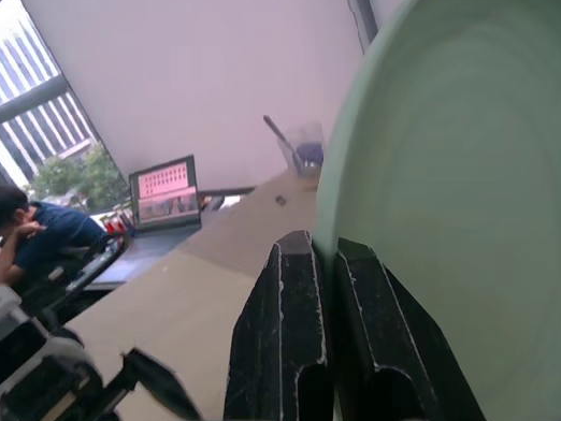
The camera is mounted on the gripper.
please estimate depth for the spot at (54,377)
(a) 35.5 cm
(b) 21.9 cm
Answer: (b) 21.9 cm
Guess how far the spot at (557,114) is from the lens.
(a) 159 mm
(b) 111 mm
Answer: (a) 159 mm
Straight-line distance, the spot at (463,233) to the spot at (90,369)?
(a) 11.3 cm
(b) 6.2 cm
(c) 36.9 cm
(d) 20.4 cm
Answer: (d) 20.4 cm
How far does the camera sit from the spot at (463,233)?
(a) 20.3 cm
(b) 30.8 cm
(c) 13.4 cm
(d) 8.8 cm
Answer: (c) 13.4 cm
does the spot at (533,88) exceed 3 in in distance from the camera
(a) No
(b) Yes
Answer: (b) Yes
